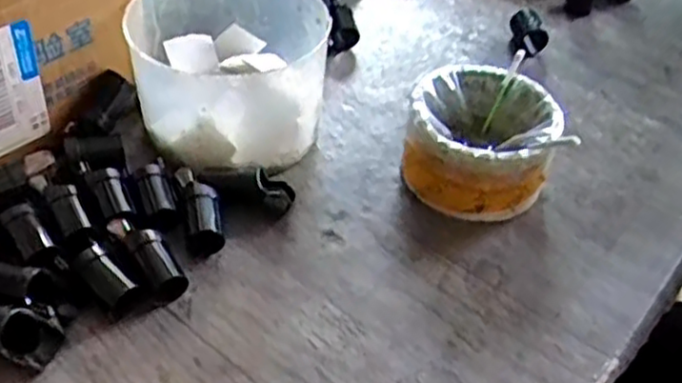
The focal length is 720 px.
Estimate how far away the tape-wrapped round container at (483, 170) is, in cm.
43.2
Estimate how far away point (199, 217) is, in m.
0.387
